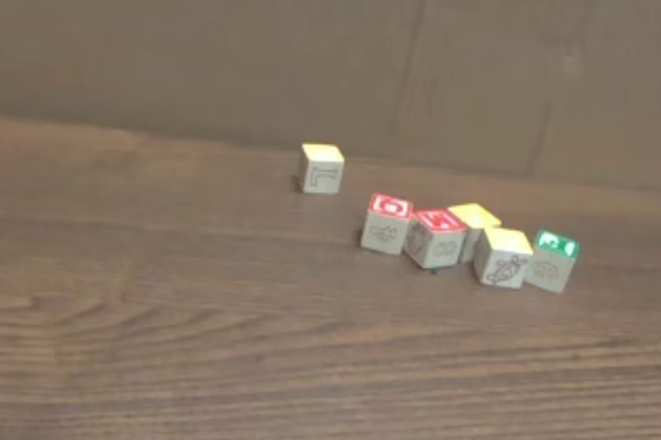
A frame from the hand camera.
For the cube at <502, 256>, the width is 35 millimetres.
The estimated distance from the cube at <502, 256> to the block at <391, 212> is 81 millimetres.
